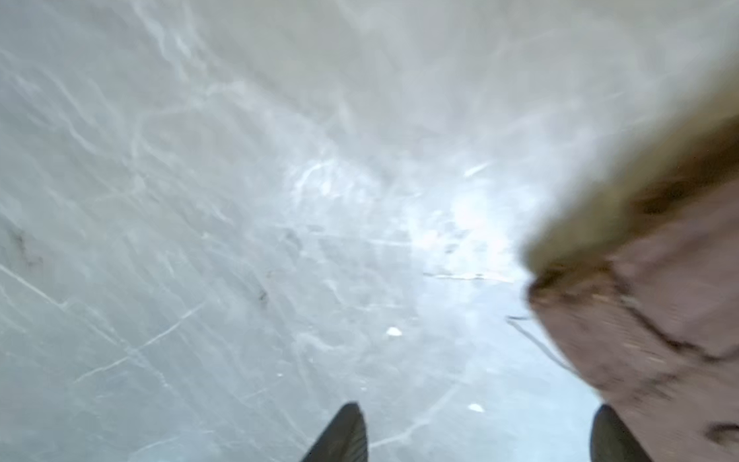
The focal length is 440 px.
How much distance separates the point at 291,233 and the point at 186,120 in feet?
0.139

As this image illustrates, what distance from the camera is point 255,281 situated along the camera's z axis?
0.543ft

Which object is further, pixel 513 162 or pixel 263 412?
pixel 263 412

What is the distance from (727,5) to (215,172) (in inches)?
5.67

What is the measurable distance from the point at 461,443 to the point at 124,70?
0.169m

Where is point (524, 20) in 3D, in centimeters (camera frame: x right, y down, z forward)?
(3.7, -4.8, 9.8)

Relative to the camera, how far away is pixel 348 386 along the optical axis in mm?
184

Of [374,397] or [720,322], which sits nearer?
[720,322]

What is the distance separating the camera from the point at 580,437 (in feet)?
0.552

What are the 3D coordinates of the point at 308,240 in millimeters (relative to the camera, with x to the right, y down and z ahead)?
(-18, 2, 150)

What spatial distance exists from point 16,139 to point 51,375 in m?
0.102

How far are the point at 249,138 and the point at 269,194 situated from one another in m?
0.017

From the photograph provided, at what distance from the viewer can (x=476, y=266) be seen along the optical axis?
139 millimetres

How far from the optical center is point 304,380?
0.188m

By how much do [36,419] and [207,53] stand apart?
0.624 feet

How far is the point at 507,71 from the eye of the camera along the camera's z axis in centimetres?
10.5

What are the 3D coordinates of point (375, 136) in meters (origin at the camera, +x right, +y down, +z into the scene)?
(0.002, -0.025, 0.125)

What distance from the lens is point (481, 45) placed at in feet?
0.341

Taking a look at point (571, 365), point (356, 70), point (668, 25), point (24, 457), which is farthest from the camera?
point (24, 457)

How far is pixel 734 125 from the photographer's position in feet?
0.312

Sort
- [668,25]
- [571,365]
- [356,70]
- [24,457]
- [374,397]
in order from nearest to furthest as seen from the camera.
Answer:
[668,25] → [356,70] → [571,365] → [374,397] → [24,457]

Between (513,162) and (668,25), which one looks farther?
(513,162)

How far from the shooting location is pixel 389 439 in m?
0.197
